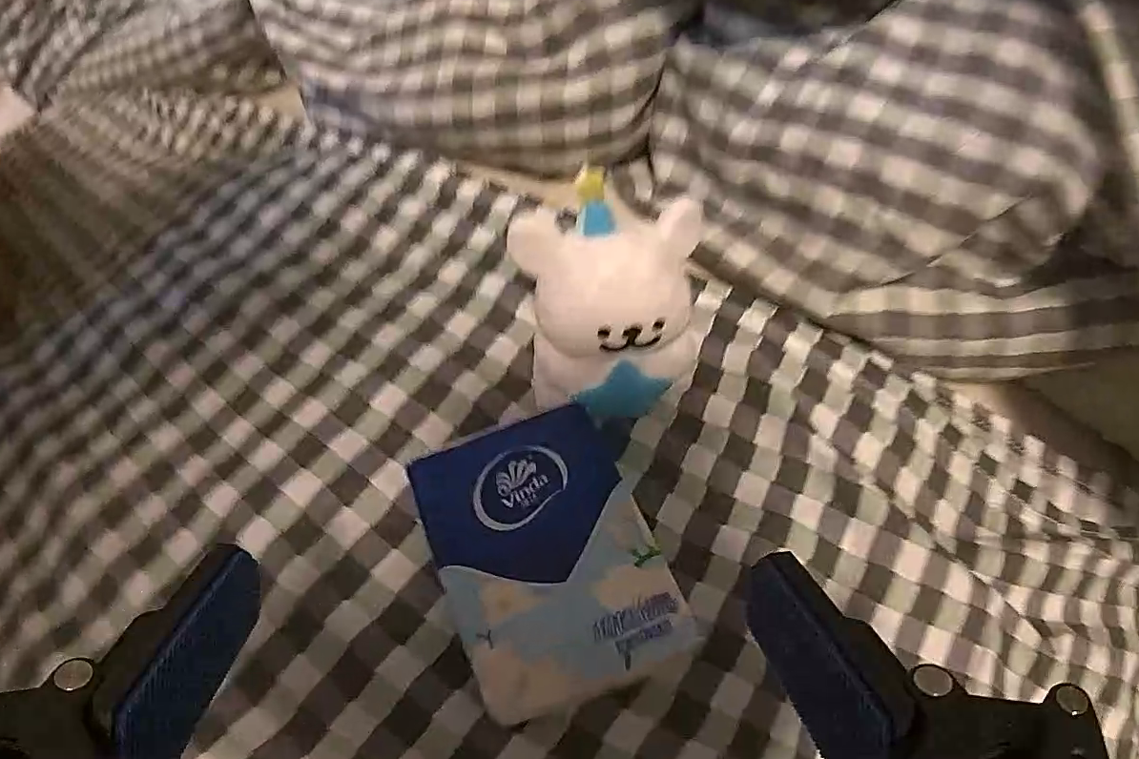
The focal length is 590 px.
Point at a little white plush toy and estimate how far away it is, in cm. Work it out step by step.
Position in the image: (614, 338)
Edges: (535, 292), (691, 297)
Size in the image = √((691 − 535)² + (297 − 292)²) = 156 px
True size ≈ 4.3 cm
Distance = focal length × true size / size in the image = 590 × 4.3 / 156 = 16.3 cm
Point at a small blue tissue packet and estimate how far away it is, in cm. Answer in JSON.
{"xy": [567, 605], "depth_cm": 12.8}
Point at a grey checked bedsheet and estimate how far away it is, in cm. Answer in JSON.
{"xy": [259, 312], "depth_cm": 21.4}
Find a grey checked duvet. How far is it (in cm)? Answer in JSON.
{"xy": [927, 10], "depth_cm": 13.2}
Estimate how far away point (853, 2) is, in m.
0.150
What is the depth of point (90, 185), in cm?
28.2
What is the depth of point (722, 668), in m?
0.133
